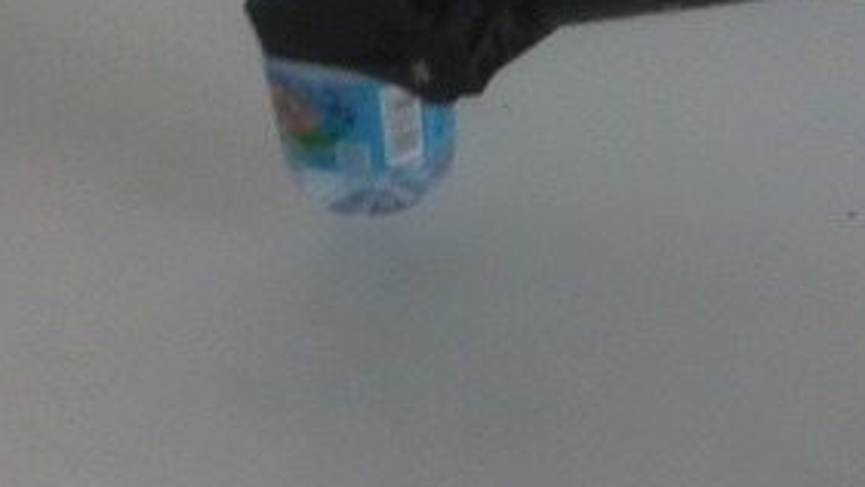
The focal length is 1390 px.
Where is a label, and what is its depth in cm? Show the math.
Position in the image: (361, 127)
Edges: (276, 109), (439, 142)
Apparent size = √((439 − 276)² + (142 − 109)²) = 166 px
Physical size ≈ 5.6 cm
Distance = focal length × physical size ÷ apparent size = 1390 × 5.6 ÷ 166 = 46.9 cm
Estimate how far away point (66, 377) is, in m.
0.503
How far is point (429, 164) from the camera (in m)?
0.493
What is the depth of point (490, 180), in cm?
57.6
